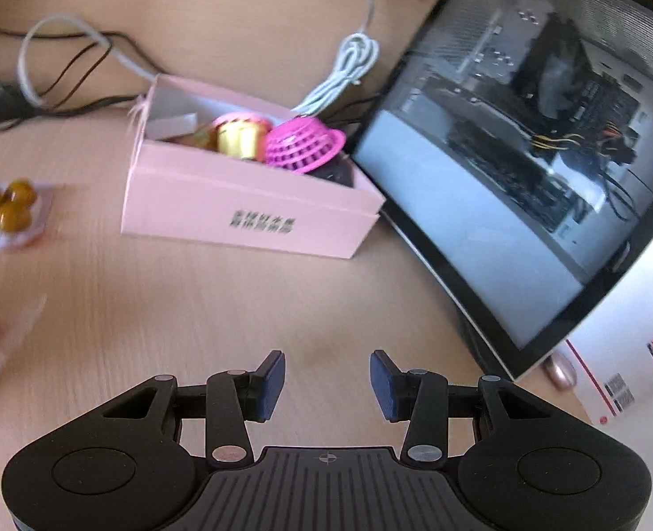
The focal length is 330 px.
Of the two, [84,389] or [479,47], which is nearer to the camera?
[84,389]

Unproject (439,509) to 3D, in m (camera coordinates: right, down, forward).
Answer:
(0.019, 0.041, 0.042)

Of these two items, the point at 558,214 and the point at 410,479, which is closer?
the point at 410,479

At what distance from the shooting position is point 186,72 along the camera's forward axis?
0.33 m

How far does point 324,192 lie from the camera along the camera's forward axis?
240 millimetres

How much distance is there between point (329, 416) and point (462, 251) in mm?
221

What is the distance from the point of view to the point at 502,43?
0.27 m

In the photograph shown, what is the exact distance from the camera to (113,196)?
0.696 feet

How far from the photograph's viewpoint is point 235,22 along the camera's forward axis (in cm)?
31.4

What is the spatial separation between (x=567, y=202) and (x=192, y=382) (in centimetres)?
31.3

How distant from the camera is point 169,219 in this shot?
7.91 inches

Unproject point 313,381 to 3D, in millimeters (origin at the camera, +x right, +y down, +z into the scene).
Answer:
(-7, 67, 184)

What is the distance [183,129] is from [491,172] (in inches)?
11.58

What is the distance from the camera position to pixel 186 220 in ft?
0.68

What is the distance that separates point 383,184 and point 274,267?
0.22 meters

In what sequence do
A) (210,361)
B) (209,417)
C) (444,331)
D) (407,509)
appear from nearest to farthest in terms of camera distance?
1. (407,509)
2. (209,417)
3. (210,361)
4. (444,331)

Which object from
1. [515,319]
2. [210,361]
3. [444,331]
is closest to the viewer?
[210,361]

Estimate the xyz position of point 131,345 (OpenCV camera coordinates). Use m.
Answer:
(-0.099, 0.040, 0.143)

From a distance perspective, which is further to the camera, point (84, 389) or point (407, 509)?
point (84, 389)

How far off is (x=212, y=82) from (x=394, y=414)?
42.1cm

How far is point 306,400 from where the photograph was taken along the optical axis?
17.2 centimetres

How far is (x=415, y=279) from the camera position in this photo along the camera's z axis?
1.128 feet

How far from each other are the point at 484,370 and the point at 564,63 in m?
0.32
